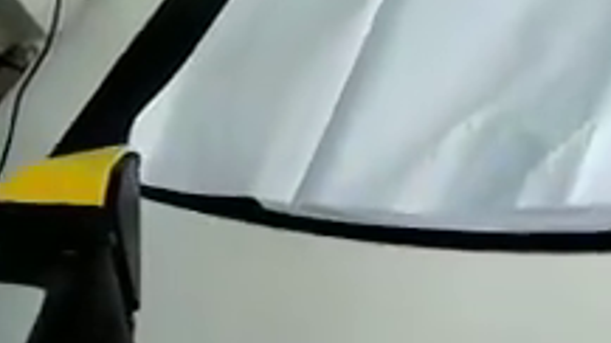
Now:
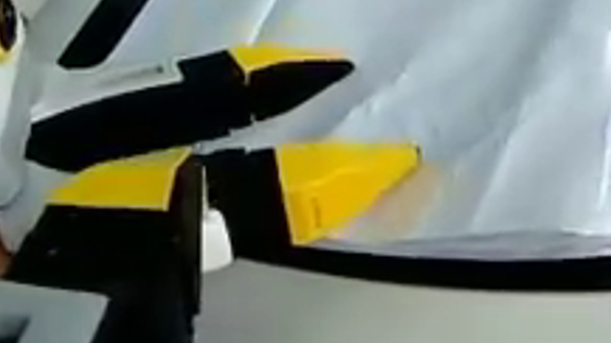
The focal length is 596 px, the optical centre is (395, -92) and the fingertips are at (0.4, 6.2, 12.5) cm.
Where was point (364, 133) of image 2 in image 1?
[465, 140]
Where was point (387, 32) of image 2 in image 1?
[474, 63]
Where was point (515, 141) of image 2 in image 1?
[592, 148]
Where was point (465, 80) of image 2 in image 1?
[545, 103]
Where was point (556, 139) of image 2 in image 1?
out of view
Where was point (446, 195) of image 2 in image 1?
[540, 184]
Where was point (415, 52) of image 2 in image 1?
[501, 80]
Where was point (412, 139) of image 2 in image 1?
[505, 145]
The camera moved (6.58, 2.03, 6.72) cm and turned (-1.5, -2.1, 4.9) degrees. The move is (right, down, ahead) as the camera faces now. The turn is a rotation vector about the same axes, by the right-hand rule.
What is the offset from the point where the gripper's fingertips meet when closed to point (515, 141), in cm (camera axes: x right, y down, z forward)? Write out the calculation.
Match in image 1: (592, 148)
Lens distortion: too large to triangulate
Estimated depth: about 16.0 cm
Right of the camera: about 3.4 cm
Down from the camera: about 6.7 cm
Offset = (right, down, depth) - fingertips = (3.4, 6.7, 16.0) - (0.4, 6.2, 12.5) = (3.0, 0.5, 3.5) cm
Would closing now pinch that exact spot? no
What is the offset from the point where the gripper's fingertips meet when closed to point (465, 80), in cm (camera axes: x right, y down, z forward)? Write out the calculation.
Match in image 1: (545, 103)
Lens distortion: too large to triangulate
Estimated depth: about 19.5 cm
Right of the camera: about 2.4 cm
Down from the camera: about 5.8 cm
Offset = (right, down, depth) - fingertips = (2.4, 5.8, 19.5) - (0.4, 6.2, 12.5) = (2.0, -0.4, 7.0) cm
Would closing now pinch that exact spot? no
